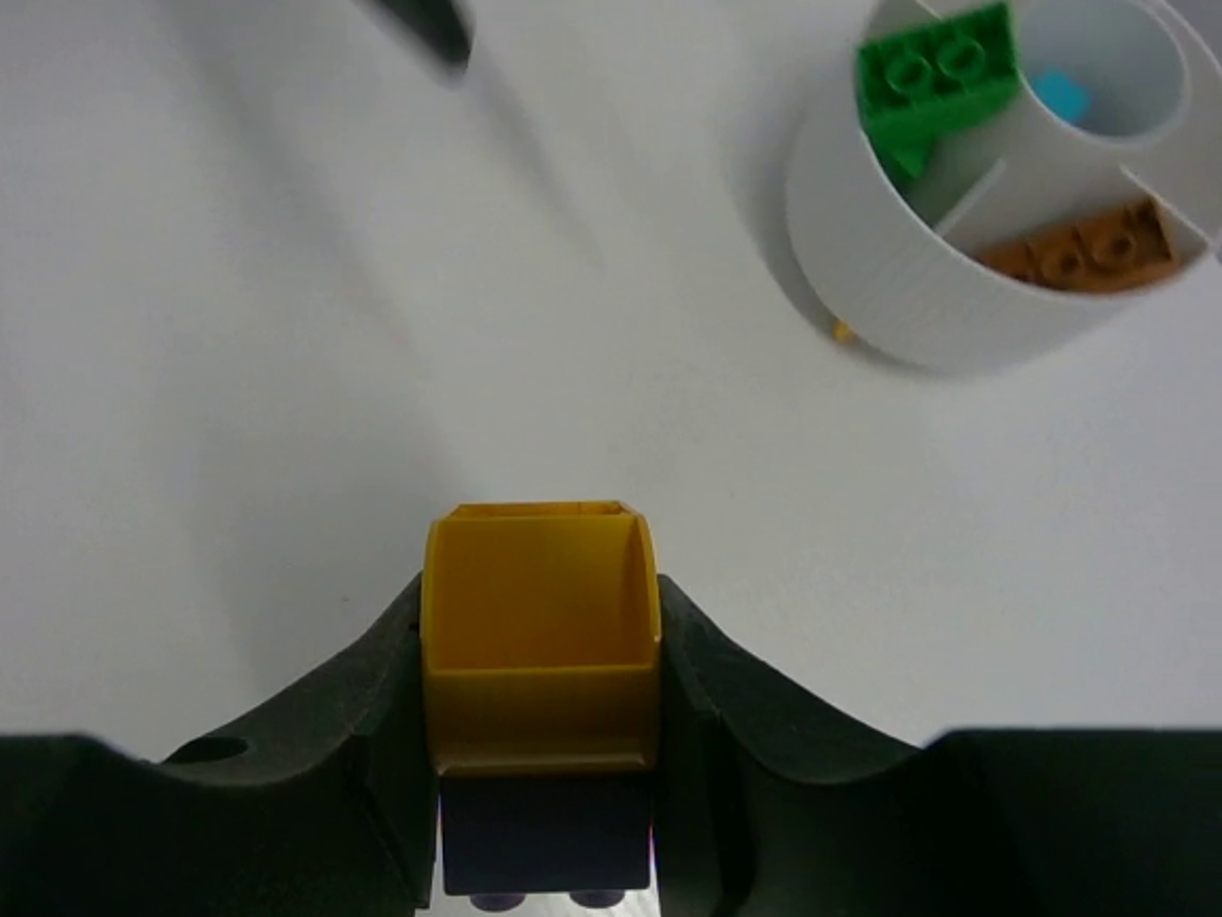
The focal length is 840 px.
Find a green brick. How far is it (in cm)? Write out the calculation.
Location: (932, 79)
Endpoints: (923, 27), (954, 130)
Span in the image = sqrt((954 - 923)**2 + (130 - 27)**2) = 108 px
Physical span ~ 3.7 cm
Distance from the camera = focal length * physical span / span in the image = 840 * 3.7 / 108 = 28.8 cm
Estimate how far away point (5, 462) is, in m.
0.318
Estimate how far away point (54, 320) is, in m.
0.334
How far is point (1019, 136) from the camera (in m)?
0.272
